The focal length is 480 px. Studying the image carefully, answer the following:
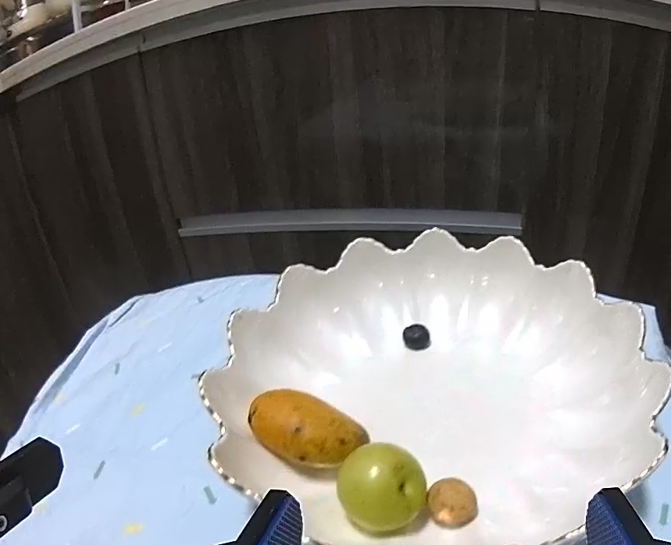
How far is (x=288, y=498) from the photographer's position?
0.346 feet

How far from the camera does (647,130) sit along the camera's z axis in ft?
1.79

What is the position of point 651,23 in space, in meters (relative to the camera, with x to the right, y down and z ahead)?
(0.375, -0.354, 0.472)

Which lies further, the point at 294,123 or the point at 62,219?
the point at 62,219

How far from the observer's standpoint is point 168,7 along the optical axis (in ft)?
2.00

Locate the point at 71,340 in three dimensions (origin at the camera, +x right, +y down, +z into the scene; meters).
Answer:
(-0.640, 0.124, 1.023)

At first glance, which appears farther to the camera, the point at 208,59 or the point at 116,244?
the point at 116,244

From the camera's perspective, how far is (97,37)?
0.65 m

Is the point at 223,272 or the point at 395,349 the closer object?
the point at 395,349

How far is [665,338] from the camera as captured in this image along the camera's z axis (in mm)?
697

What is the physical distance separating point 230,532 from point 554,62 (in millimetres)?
626

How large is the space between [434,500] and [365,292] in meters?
0.19

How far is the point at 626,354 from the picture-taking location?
0.27 m

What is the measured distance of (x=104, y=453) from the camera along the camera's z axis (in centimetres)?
32.2

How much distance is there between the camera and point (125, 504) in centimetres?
28.2

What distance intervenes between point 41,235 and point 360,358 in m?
0.89

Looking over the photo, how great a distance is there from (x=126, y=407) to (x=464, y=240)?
533 millimetres
